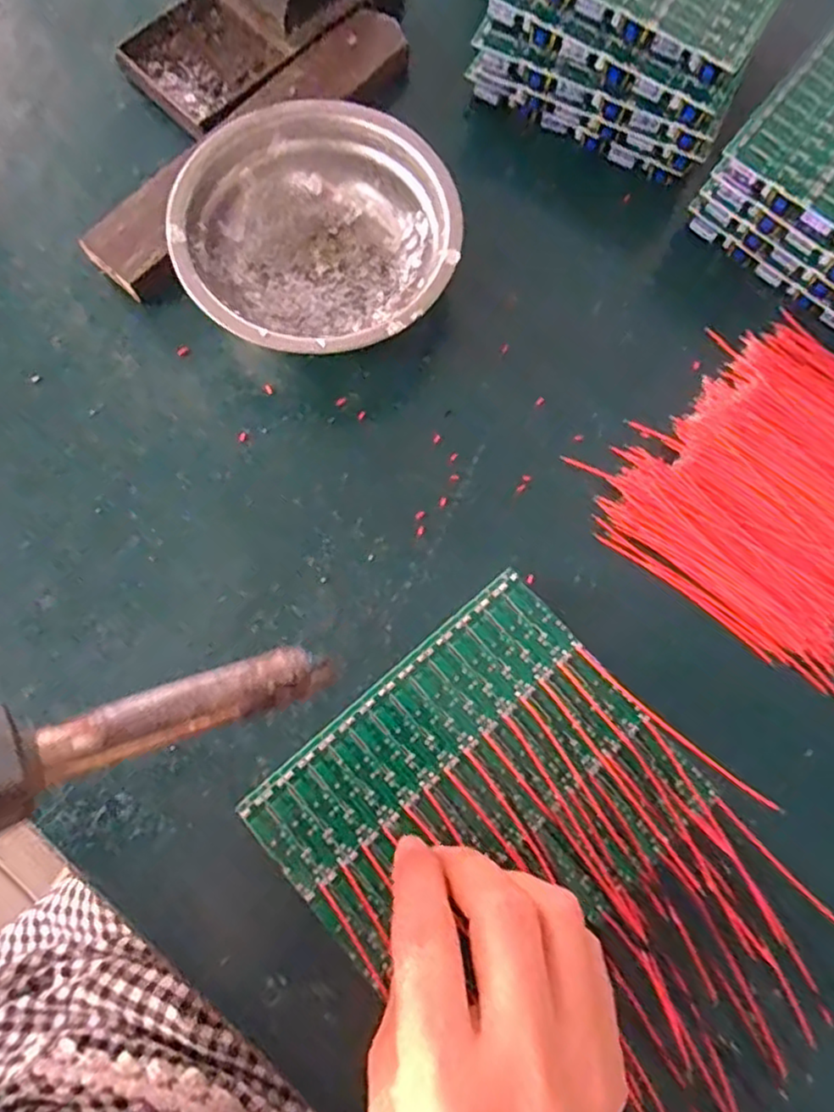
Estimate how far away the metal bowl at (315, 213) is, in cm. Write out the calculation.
Opposite edges: (165, 228), (463, 228)
Actual span ≈ 14.1 cm
Apparent span = 463 − 165 = 298 px
Focal length ≈ 670 px
Depth = focal length × actual span / apparent span = 670 × 14.1 / 298 = 31.7 cm
